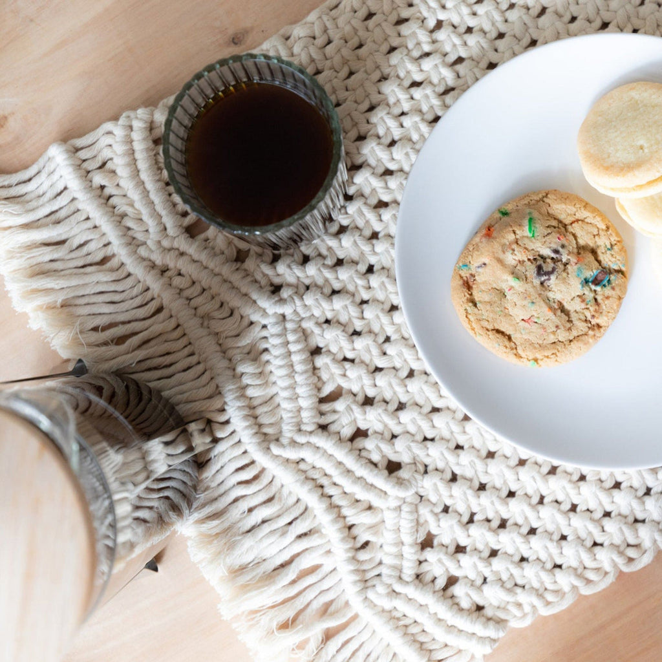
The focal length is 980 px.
Distance of the clear glass cup seen at (217,90) relative to the chocolate chip cookie seen at (541,279)?
Answer: About 17.0 cm.
Would a 4.3 cm slot accommodate the clear glass cup seen at (217,90) widthwise? Return a boolean.
Answer: False
Does the chocolate chip cookie seen at (541,279) fit in 4 cm of space side to side? Return a boolean.
Answer: False
